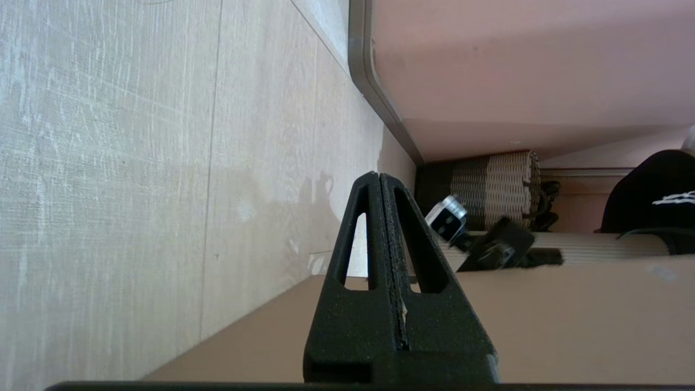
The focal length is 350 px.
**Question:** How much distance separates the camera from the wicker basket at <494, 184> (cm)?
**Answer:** about 113.2 cm

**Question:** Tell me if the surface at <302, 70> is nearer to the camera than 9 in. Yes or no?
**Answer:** no

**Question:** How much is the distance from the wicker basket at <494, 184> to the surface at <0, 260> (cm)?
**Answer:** about 116.1 cm

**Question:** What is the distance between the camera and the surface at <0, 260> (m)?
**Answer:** about 0.165 m

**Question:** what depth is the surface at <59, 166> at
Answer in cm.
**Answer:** about 18.6 cm

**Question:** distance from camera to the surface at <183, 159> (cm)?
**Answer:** about 26.6 cm

